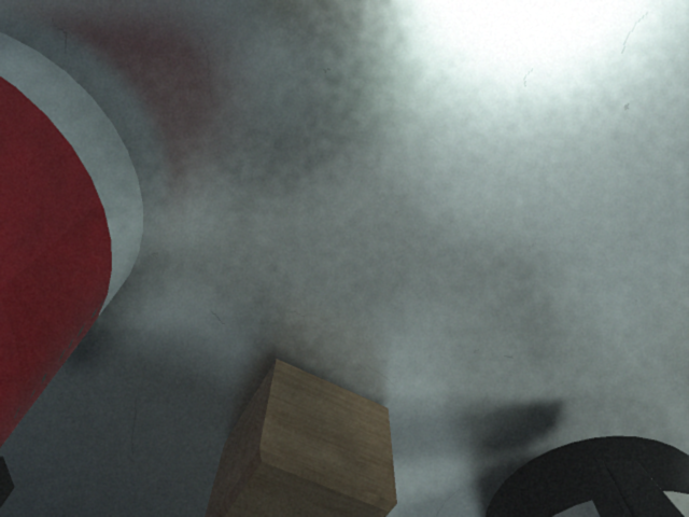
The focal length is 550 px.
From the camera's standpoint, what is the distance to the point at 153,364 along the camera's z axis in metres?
0.114

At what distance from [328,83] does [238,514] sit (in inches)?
2.95

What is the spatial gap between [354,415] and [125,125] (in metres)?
0.069

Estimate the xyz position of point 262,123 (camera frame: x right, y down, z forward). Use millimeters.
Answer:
(-14, -23, 92)

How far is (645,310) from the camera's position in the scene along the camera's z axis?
0.108 metres

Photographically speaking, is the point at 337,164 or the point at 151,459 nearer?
the point at 337,164

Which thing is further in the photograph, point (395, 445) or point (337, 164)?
point (395, 445)

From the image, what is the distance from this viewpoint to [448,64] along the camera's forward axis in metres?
0.087

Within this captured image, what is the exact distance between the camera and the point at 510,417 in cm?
12.0

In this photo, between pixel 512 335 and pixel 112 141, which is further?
pixel 512 335

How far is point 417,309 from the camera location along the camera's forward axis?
10.8 centimetres

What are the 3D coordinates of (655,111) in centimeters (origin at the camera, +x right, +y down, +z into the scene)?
(5.1, -2.4, 9.0)

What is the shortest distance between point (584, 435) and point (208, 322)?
0.086 meters

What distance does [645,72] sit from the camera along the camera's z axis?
88 millimetres

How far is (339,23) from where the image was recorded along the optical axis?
85 mm

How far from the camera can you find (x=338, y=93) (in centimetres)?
8.9

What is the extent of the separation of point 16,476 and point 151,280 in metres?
0.066
